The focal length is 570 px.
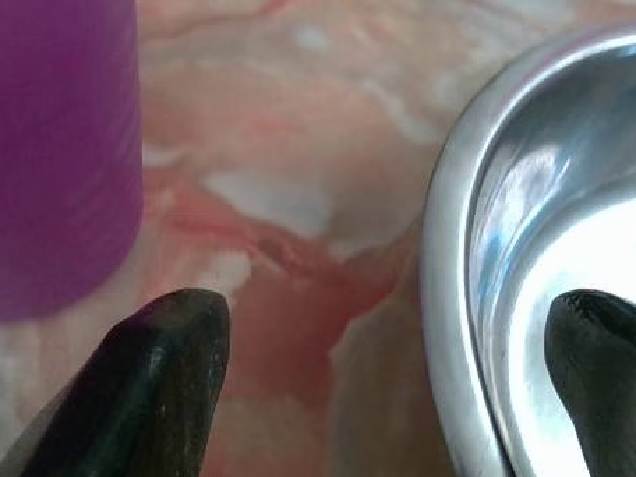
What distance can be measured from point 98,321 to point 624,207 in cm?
13.9

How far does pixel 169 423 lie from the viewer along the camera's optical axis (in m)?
0.070

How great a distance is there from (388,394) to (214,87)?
0.351 feet

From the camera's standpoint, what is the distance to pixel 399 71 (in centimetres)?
19.1

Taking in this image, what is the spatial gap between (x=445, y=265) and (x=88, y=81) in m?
0.065

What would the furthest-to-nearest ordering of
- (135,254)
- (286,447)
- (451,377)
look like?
(135,254) → (286,447) → (451,377)

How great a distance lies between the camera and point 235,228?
0.492ft

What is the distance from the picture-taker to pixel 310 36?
196mm

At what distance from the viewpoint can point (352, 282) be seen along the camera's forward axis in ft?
0.473

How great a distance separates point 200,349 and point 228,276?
0.058 m

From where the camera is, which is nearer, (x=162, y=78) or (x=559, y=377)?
(x=559, y=377)

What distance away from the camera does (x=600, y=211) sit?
151mm

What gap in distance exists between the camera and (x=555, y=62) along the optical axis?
0.395 ft

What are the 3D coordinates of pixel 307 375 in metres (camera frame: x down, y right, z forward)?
(0.032, -0.002, 0.129)

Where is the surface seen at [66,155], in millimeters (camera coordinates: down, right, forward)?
(-14, -42, 97)

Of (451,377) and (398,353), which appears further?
(398,353)

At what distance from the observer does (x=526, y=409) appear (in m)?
0.126

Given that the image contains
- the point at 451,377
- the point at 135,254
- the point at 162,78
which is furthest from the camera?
the point at 162,78

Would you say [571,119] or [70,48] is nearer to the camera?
[70,48]

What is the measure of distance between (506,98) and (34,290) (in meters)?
0.105

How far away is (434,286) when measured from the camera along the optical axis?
8.8 centimetres

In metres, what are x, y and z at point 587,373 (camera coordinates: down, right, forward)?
(0.021, 0.043, 0.086)

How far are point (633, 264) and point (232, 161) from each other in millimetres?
116
